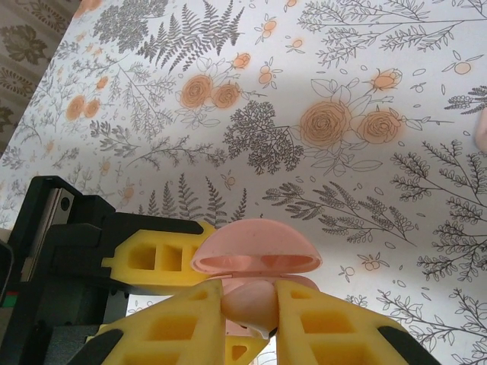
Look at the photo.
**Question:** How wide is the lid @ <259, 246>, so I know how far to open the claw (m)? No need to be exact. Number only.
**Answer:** 0.02

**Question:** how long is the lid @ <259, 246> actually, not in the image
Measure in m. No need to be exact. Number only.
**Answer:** 0.04

